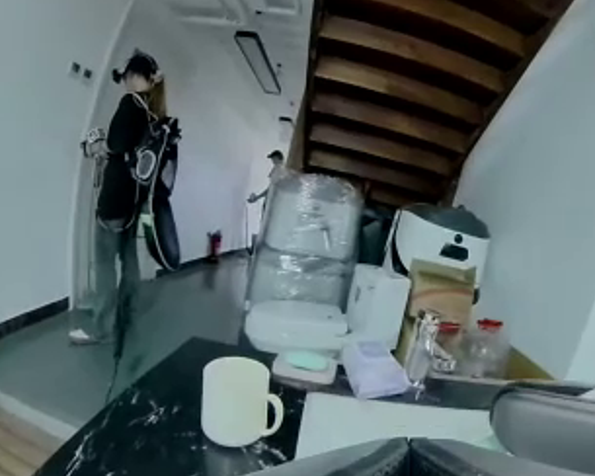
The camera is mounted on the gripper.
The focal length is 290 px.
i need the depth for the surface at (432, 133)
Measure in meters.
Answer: 2.034
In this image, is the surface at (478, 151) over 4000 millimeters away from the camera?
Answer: no
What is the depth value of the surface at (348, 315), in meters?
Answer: 1.405
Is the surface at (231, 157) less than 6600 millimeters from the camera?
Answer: yes
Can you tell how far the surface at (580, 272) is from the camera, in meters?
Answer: 0.780
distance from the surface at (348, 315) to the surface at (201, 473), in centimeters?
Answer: 118.0
